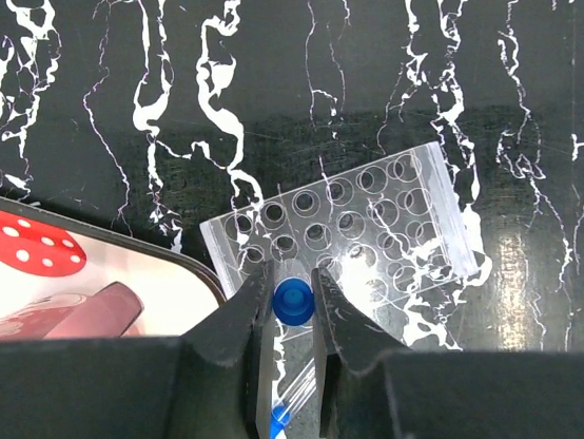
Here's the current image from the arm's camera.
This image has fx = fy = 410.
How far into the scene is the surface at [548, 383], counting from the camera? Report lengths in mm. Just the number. 32
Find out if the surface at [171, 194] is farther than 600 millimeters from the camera no
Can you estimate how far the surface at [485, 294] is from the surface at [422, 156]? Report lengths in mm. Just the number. 100
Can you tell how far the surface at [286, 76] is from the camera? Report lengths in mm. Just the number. 244
